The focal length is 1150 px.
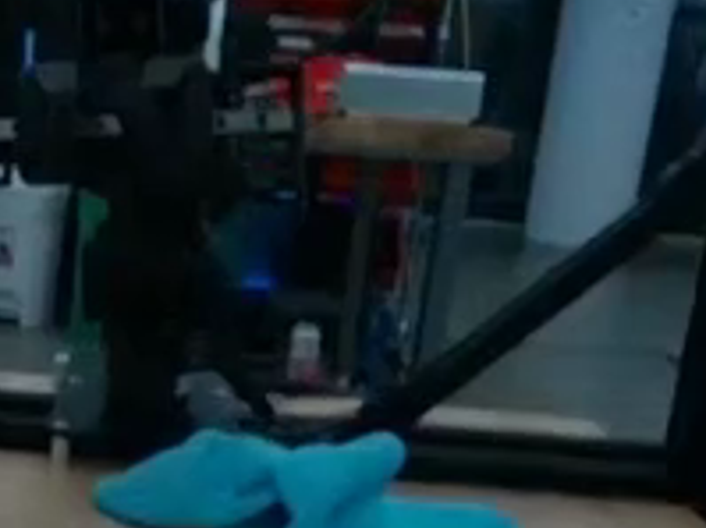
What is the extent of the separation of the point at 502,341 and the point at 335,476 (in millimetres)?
180

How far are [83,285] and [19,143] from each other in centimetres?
17.0

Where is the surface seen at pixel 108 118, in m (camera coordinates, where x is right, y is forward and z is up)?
(-0.122, 0.569, 0.072)

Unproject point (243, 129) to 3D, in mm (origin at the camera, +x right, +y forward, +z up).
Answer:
(-57, 582, 66)

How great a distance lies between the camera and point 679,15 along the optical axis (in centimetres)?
526.4

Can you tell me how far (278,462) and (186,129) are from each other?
18.1 cm

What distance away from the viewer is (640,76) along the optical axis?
5225 millimetres

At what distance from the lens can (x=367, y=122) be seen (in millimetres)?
2536

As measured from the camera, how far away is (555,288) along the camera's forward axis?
30.34 inches

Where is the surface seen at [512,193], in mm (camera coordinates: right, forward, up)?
(647, 5262, 287)

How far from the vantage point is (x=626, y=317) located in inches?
203.08

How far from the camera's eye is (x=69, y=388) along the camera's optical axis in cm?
77.8

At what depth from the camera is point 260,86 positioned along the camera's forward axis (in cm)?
60.3

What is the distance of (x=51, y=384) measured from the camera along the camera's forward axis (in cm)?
82.6

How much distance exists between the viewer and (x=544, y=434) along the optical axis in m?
0.853
